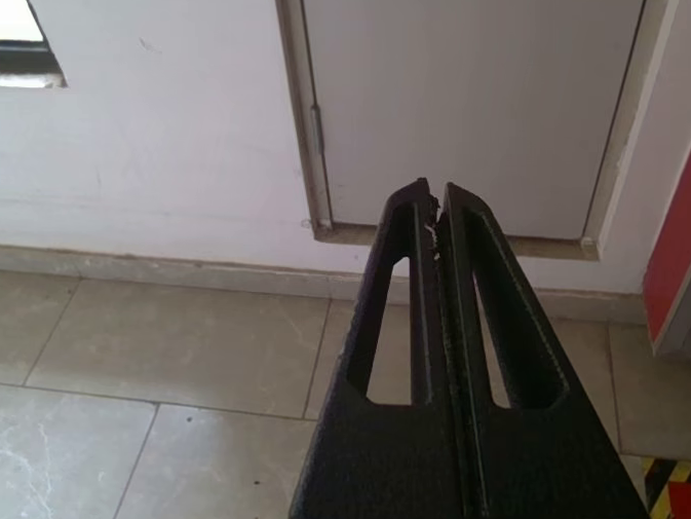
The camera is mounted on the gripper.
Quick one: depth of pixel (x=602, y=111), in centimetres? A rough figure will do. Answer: approximately 107 centimetres
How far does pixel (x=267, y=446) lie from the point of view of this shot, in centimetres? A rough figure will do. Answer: approximately 129 centimetres
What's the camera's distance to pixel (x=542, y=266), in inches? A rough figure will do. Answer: approximately 52 inches
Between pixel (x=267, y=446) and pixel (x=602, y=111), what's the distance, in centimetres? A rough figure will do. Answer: approximately 85 centimetres
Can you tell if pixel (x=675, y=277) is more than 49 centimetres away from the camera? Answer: yes
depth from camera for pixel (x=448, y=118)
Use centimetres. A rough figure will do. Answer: approximately 113 centimetres
